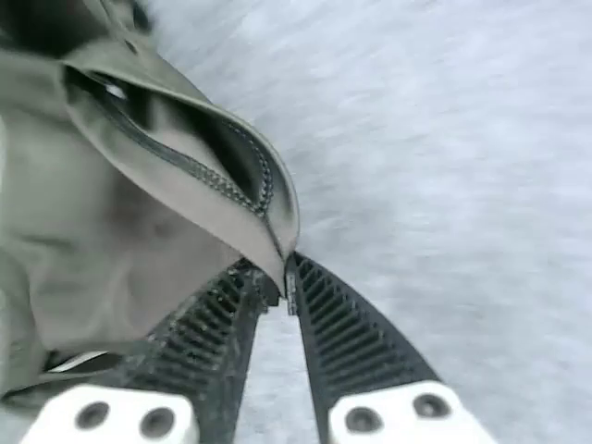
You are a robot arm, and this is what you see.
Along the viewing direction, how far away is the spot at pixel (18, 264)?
~24.7 cm
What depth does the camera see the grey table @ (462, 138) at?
~29.6 cm
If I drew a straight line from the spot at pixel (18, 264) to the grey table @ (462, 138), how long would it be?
~29.7 cm
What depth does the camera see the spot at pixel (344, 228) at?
~29.1 cm
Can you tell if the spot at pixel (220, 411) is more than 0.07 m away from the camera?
yes
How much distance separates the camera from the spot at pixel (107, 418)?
~7.1 cm
